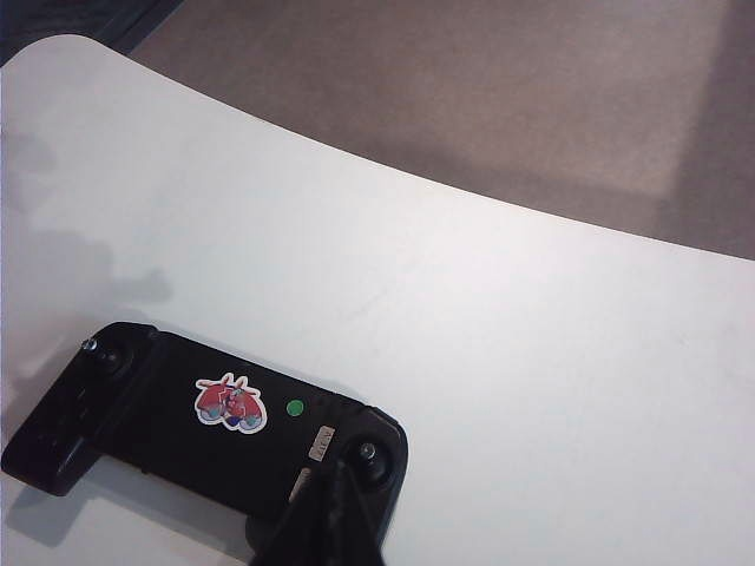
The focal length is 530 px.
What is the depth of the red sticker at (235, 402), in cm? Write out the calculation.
Real span ≈ 4.3 cm
Edge pixels: (198, 394), (266, 410)
Span in pixels = √((266 − 198)² + (410 − 394)²) = 70 px
Depth = focal length × real span ÷ span in pixels = 530 × 4.3 ÷ 70 = 32.6 cm
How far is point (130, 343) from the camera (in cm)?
33.7
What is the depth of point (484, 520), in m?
0.32
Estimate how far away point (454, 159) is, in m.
1.41
